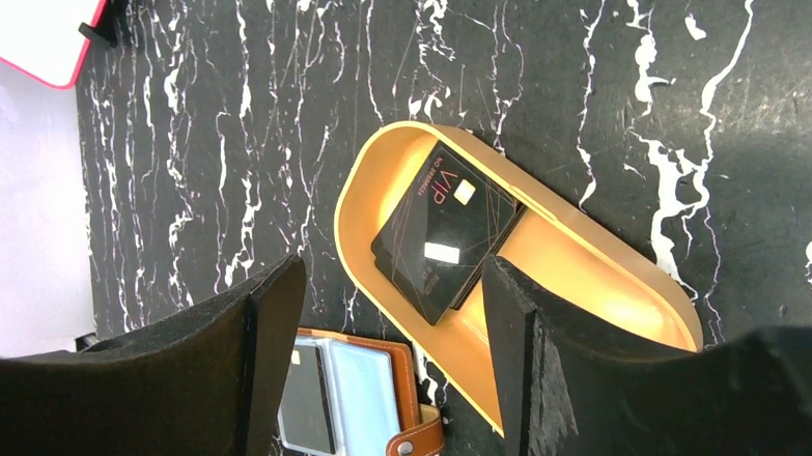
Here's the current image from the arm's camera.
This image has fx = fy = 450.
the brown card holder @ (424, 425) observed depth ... 27.2 cm
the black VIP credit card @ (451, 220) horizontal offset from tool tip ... 2.8 cm right
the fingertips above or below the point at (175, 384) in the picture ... above
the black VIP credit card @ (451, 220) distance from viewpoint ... 23.6 cm
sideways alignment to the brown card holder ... 1.4 cm right
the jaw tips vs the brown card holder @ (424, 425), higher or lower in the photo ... higher
